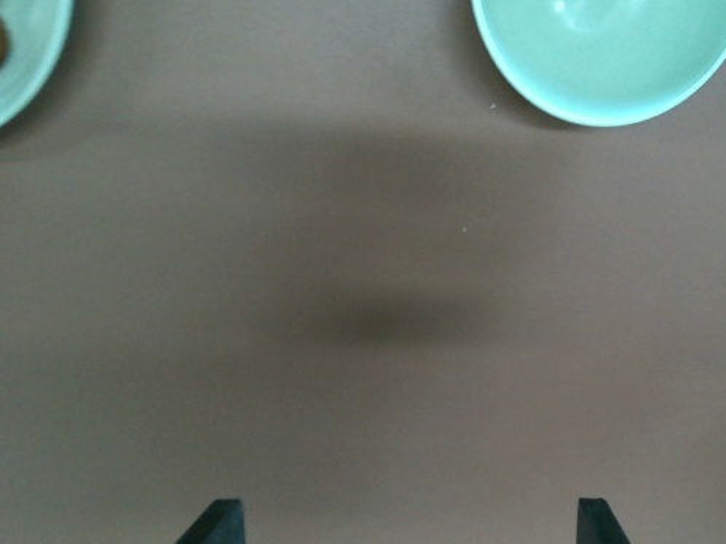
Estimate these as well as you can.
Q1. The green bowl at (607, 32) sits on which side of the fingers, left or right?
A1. I'd say right.

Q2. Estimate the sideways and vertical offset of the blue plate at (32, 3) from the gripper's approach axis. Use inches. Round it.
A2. Move the gripper 7 in to the left and 8 in up.

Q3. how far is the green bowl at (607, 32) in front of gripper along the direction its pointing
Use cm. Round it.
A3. The green bowl at (607, 32): 15 cm.

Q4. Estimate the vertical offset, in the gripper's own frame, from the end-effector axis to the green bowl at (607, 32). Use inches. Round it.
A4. Move the gripper 7 in up.

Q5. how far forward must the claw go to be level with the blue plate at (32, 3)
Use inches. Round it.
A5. 5 in or so.

